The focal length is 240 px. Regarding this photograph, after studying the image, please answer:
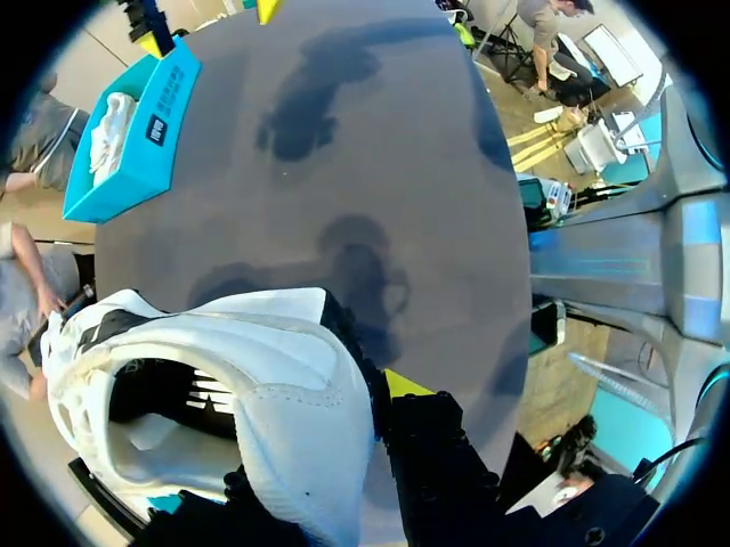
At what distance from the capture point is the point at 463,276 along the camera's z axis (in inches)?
13.83

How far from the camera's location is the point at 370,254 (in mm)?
344

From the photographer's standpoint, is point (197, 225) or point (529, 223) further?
point (529, 223)

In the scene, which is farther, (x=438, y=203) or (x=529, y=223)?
(x=529, y=223)

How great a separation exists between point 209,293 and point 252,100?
360 mm

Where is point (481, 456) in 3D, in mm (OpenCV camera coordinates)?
(259, 387, 372)

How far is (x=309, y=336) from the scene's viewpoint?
86 millimetres

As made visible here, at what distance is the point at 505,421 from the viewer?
1.209ft

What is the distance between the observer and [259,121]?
327 millimetres

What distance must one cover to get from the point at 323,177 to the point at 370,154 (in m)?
0.081

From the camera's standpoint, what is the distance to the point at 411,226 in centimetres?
34.5

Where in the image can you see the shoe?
[264,375]

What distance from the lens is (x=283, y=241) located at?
0.338 metres

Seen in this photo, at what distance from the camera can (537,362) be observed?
3.819 feet

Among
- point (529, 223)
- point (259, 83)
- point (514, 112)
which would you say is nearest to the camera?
point (259, 83)

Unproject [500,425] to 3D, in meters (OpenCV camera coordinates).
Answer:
(0.281, 0.301, 0.368)

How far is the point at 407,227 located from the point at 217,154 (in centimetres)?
35.3

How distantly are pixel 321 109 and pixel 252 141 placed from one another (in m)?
0.128
